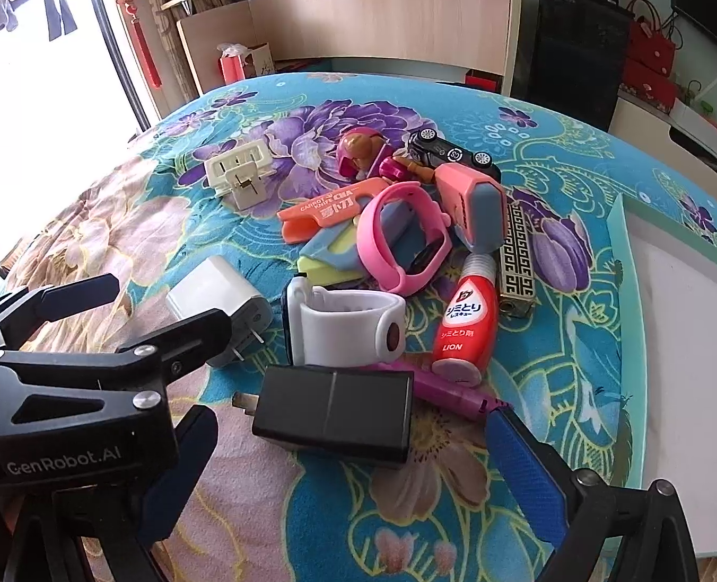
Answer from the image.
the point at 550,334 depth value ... 6 in.
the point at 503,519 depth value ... 4 in.
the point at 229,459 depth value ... 5 in.
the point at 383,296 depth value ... 5 in.
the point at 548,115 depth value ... 12 in.
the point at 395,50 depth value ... 45 in.
